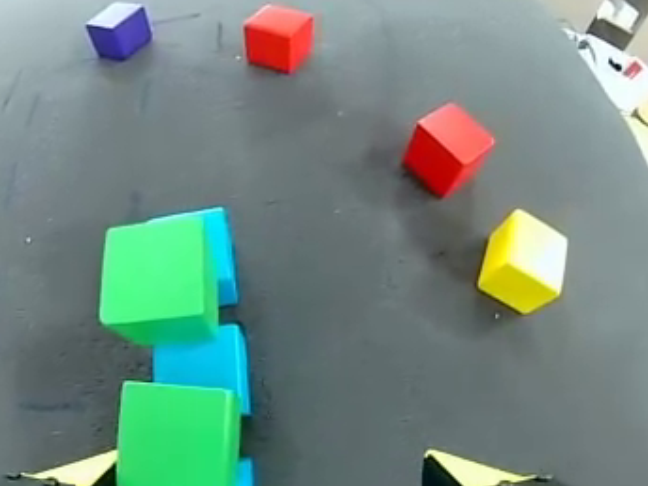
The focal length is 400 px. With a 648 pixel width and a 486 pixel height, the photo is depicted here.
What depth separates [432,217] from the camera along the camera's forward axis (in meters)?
0.191

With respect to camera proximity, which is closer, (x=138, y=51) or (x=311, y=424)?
(x=311, y=424)

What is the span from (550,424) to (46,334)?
0.240m

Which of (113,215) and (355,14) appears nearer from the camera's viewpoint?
(113,215)

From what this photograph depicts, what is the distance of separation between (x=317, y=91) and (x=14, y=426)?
23.7 centimetres

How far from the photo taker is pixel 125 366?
143 millimetres

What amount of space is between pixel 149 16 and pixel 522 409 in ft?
1.167

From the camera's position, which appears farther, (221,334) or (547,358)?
(547,358)

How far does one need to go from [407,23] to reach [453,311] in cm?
22.8

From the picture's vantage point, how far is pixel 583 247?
0.652 feet

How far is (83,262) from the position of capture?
0.161 m

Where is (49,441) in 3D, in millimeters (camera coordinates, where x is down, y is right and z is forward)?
(81, -116, 123)

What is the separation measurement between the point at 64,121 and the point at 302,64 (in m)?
0.151

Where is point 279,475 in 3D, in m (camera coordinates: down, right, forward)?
(0.088, -0.015, 0.131)

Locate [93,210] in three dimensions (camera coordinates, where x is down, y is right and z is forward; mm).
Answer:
(-21, -114, 174)

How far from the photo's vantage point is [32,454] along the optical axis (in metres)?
0.118

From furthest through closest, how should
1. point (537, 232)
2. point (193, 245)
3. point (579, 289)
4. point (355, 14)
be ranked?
1. point (355, 14)
2. point (579, 289)
3. point (537, 232)
4. point (193, 245)

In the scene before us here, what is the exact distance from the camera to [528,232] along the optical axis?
0.158m

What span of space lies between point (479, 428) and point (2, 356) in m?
0.221

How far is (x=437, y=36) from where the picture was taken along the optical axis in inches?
10.66

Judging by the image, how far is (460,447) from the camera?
14.4 cm

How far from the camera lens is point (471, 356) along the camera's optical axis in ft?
0.531

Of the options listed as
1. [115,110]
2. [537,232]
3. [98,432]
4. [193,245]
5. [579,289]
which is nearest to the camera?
[193,245]
